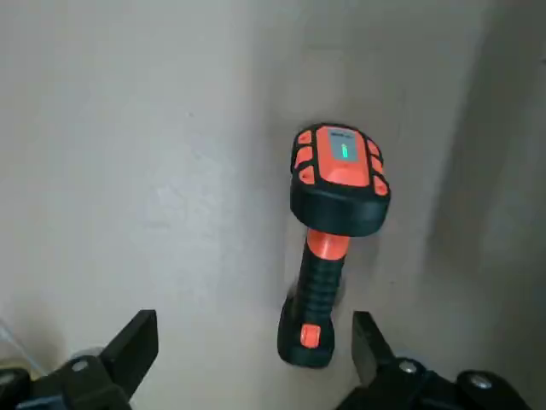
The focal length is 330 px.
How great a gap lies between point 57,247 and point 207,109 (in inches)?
8.10

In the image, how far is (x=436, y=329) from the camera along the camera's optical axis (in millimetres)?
345

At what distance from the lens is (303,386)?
36.9 centimetres

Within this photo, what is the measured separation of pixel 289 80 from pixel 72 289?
301 mm

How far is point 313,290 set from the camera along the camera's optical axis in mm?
262

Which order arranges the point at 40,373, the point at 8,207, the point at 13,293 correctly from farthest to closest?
the point at 40,373
the point at 13,293
the point at 8,207

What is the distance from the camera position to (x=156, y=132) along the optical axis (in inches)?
11.63

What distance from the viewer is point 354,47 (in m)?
0.273

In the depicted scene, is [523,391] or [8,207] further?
[523,391]

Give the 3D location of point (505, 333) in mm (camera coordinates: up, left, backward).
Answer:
(-130, -242, -344)

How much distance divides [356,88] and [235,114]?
106 mm

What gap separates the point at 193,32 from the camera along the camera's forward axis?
27.2cm

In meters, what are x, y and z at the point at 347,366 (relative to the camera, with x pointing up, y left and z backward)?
(-0.172, -0.080, -0.360)

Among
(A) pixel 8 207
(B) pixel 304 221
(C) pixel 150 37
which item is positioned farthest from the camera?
(A) pixel 8 207

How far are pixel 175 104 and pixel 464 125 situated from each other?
0.833 ft

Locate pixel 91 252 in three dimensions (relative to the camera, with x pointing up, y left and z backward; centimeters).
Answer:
(-4.3, 18.3, -32.9)

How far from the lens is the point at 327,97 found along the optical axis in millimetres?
284

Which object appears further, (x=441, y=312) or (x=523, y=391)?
(x=523, y=391)

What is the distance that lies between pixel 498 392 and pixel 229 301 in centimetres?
27.6

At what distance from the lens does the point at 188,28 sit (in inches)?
10.70

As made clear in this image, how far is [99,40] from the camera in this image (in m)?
0.276

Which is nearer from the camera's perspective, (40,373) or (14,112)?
(14,112)

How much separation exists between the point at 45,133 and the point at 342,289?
1.040 feet
